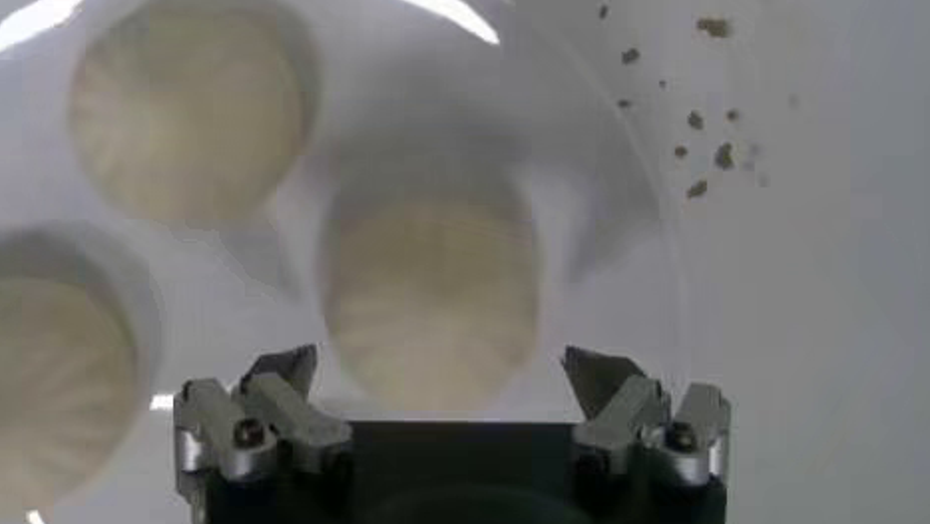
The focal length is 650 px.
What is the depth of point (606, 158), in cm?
25.7
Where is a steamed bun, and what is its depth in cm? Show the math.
Position in the image: (431, 299)
Opposite edges: (325, 306), (536, 306)
Size in pixels = 536 - 325 = 211 px
Actual size ≈ 8.4 cm
Distance from the camera = focal length × actual size / size in pixels = 650 × 8.4 / 211 = 25.9 cm
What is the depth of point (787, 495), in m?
0.279
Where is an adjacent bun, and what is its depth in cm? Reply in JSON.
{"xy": [190, 110], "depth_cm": 24.5}
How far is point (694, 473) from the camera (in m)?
0.144
